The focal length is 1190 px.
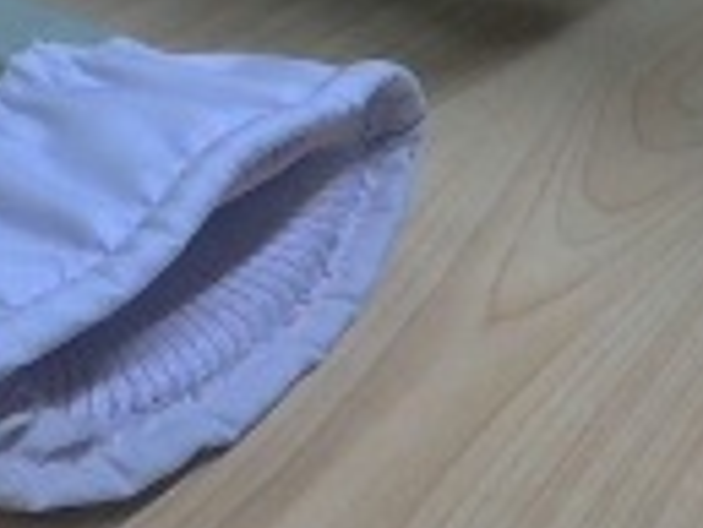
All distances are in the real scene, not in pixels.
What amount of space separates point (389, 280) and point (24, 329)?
0.09m

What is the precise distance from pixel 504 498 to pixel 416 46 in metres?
0.15

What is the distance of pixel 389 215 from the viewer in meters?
0.22

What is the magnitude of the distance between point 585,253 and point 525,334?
0.101ft

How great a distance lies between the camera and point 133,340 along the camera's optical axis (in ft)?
0.57

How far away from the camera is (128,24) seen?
0.975 ft

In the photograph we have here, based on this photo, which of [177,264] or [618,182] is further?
[618,182]

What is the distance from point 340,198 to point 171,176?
0.04 meters

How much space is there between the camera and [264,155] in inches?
7.09

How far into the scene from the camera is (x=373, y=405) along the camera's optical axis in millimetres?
193

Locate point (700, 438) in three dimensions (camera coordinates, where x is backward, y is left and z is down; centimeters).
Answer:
(-19.8, -5.3, 2.8)

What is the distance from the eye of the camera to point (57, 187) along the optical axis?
172 mm

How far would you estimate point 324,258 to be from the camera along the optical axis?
20.4cm

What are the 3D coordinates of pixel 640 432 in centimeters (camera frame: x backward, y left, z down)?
(-19.7, -4.4, 2.7)

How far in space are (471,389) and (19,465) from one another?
8.0 cm

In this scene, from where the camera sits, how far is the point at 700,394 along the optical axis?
0.21m

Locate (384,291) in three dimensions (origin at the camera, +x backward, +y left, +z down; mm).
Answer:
(-219, -5, 5)

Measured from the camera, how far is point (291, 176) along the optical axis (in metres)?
0.20

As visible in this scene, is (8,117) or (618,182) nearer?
(8,117)

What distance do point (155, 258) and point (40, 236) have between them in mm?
19
